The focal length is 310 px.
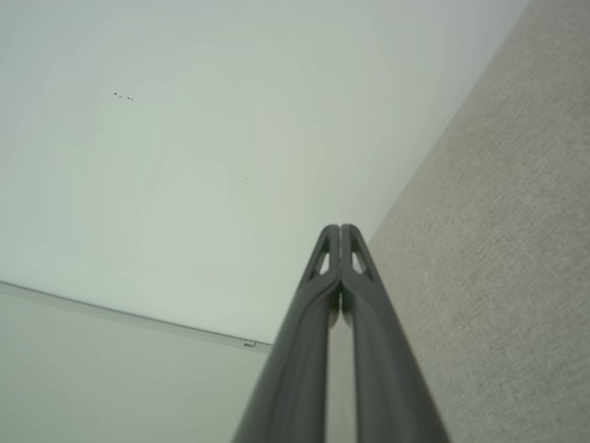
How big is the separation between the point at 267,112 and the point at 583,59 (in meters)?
0.490

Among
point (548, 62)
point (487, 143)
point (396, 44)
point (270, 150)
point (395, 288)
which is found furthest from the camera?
point (270, 150)

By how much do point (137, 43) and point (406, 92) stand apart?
1.548ft

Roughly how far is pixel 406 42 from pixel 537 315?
1.544ft

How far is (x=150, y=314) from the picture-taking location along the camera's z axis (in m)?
0.979

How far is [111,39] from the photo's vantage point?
1.794 feet

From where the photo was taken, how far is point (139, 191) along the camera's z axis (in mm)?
735

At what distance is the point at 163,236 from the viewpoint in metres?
0.802

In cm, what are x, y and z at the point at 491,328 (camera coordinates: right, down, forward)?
(13.1, 7.3, 19.3)

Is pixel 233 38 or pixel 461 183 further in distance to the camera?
pixel 233 38

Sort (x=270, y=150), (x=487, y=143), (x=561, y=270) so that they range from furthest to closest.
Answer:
(x=270, y=150), (x=487, y=143), (x=561, y=270)

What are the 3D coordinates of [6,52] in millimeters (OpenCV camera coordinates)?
(-486, -286, 554)

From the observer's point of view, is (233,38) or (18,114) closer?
(233,38)

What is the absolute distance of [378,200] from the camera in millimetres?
660

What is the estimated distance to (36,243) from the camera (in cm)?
87.8

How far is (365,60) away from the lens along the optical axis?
0.507m

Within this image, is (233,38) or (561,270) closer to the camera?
(561,270)

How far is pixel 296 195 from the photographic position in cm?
68.9

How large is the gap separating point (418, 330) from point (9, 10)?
2.456 feet

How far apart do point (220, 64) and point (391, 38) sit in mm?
297

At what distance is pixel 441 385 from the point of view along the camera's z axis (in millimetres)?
224

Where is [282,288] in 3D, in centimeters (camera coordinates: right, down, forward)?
(-3.2, 18.6, 87.4)

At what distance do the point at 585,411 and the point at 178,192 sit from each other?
0.733 m
